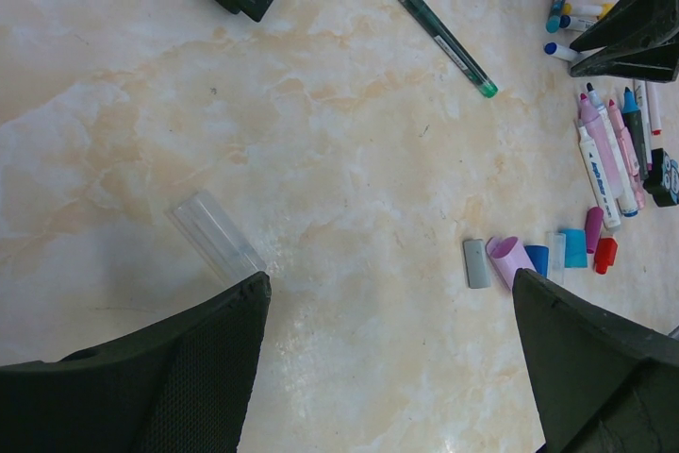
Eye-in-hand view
The green pen lies ahead of the gripper tips, along the gripper axis, by 17.2 centimeters.
The arm's lateral step to align the jaws with the green pen is 4.3 centimeters to the right.
Ignoring sideways offset, the blue cap at x=574, y=235 is ahead of the fingertips along the gripper's pointing direction by 12.4 centimeters.
The side offset from the fingertips to the magenta cap at x=508, y=255 works out to 7.3 centimeters to the right.
